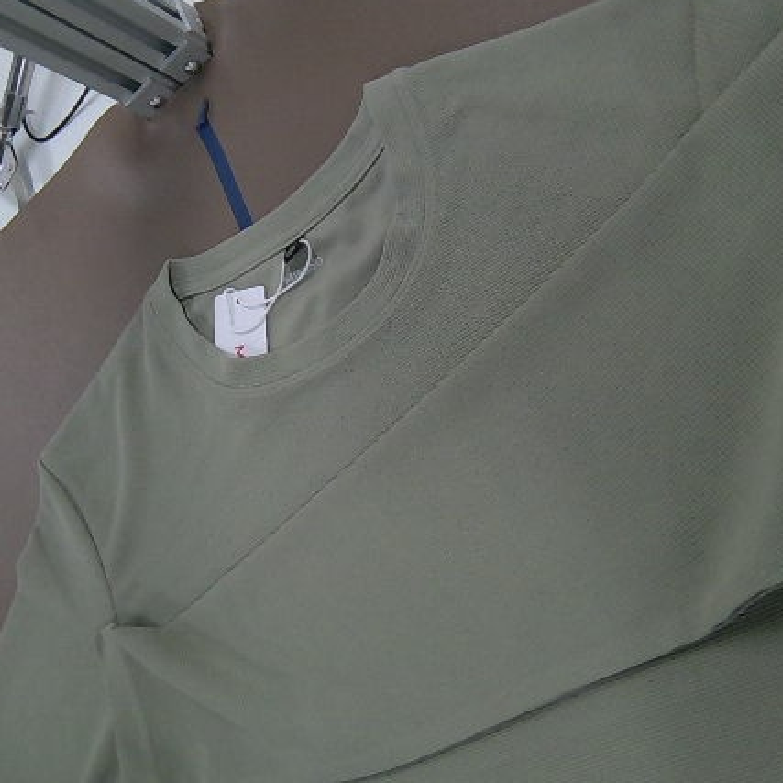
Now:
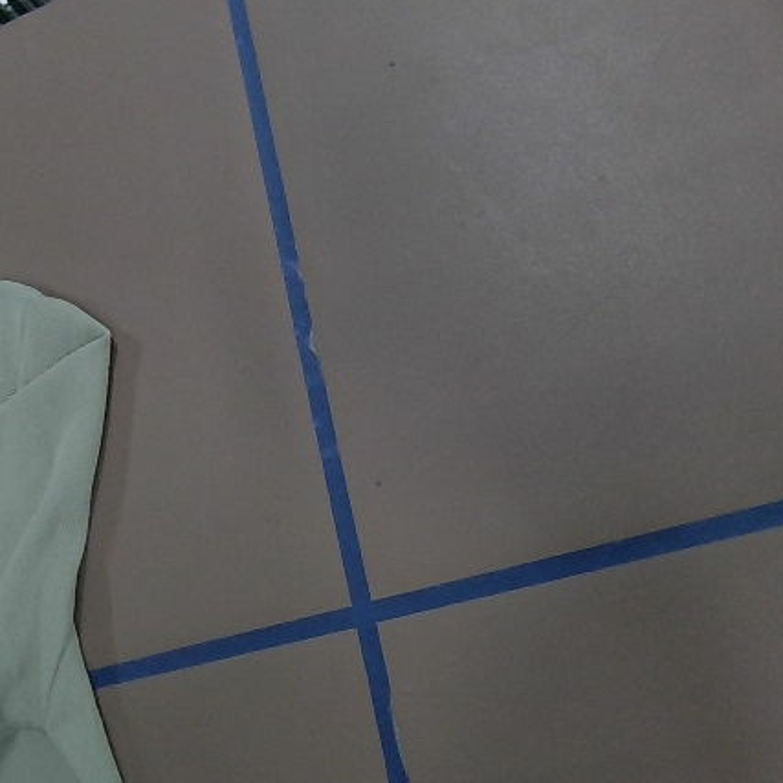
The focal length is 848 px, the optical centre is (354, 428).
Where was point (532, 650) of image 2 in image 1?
out of view
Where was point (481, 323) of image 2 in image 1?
out of view
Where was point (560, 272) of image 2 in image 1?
out of view
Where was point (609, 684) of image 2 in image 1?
out of view
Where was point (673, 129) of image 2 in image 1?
out of view
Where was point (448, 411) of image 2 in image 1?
out of view
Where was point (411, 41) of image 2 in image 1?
out of view
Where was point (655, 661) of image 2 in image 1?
out of view
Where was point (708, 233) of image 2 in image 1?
out of view
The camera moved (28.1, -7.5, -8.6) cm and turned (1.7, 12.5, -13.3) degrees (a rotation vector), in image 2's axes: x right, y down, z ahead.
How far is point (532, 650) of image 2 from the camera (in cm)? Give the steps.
Match in image 1: out of view, so can't triangulate
Depth ≈ 36.5 cm
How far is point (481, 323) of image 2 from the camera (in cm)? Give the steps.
Match in image 1: out of view, so can't triangulate
Depth ≈ 39.7 cm
